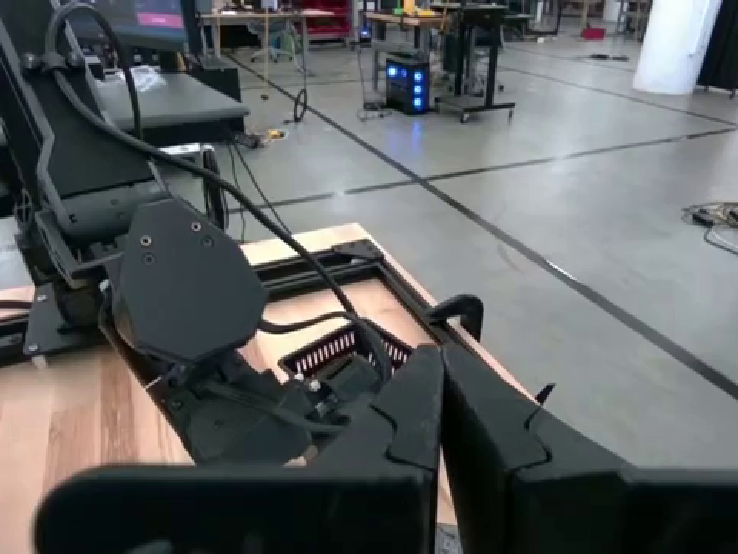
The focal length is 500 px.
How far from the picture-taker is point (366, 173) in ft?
11.77

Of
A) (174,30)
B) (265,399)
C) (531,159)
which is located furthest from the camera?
(531,159)

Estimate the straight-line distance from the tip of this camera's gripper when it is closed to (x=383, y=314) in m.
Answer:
0.53

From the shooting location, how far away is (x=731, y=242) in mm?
2635

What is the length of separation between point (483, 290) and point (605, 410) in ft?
2.60

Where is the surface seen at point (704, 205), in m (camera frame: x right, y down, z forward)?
(2.128, -0.453, 3.041)

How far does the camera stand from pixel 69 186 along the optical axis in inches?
11.44

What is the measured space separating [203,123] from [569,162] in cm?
337.7

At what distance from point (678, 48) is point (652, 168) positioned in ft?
8.86

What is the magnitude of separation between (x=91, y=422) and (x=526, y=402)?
0.53 meters

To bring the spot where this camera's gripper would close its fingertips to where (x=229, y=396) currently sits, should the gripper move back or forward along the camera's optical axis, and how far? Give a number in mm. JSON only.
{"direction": "forward", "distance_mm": 165}

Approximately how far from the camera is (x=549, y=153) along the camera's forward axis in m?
3.94

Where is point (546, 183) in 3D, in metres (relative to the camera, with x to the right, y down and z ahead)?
(1.228, -0.642, 3.387)

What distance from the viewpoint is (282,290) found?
2.205 ft

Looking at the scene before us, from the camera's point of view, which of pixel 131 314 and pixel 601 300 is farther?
pixel 601 300

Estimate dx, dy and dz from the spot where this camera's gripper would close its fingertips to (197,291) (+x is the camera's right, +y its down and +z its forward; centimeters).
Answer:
(-9.5, -1.2, 12.7)

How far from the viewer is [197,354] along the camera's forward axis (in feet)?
0.74

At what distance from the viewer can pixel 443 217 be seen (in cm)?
294.7

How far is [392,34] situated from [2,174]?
5.44 meters

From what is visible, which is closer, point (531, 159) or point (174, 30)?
point (174, 30)

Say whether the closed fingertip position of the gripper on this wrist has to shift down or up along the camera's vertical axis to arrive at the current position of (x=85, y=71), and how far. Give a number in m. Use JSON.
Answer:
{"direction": "up", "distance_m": 0.148}

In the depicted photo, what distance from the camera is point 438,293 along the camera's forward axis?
2255mm

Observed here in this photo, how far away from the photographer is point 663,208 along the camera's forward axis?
3.02m

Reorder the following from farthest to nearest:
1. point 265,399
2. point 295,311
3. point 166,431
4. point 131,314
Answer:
1. point 295,311
2. point 166,431
3. point 265,399
4. point 131,314

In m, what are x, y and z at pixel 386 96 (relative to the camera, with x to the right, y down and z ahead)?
(0.186, -1.837, 5.072)

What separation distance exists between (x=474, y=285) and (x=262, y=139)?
2637 millimetres
